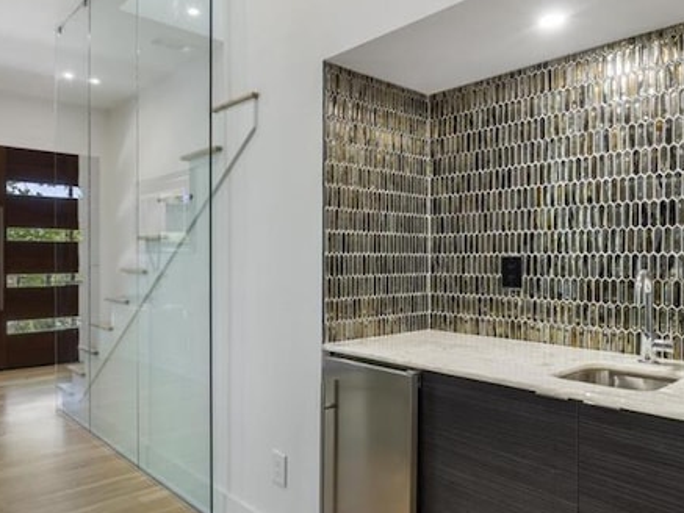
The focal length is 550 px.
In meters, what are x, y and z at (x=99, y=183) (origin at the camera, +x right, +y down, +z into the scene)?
(-1.76, -0.53, 3.81)

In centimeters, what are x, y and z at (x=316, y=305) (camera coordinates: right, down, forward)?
(-11, 20, 220)

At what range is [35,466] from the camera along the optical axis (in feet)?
10.6

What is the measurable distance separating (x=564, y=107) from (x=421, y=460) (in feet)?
4.72

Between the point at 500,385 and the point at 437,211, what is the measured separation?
115 cm

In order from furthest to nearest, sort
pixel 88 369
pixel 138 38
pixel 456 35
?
pixel 88 369 → pixel 138 38 → pixel 456 35

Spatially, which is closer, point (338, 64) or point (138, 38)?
point (338, 64)

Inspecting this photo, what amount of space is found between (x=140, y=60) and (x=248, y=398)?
7.15 ft

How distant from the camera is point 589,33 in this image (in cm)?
199

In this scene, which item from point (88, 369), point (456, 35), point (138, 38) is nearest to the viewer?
point (456, 35)

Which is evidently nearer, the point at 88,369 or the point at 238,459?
the point at 238,459

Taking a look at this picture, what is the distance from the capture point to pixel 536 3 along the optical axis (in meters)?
1.74

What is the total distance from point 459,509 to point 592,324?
0.87 meters

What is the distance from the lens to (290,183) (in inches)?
90.9

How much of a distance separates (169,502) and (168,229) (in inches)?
57.8

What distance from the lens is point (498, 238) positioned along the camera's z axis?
2442 millimetres

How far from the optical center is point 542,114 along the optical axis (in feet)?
7.49

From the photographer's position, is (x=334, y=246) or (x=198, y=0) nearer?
(x=334, y=246)

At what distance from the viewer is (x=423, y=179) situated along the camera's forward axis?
8.66 feet

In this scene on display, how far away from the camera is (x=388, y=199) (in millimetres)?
2450

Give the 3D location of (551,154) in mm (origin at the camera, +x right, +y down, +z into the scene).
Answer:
(829, -412, 2265)

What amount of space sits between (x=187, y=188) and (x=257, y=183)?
0.61 m

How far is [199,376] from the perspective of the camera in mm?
2827
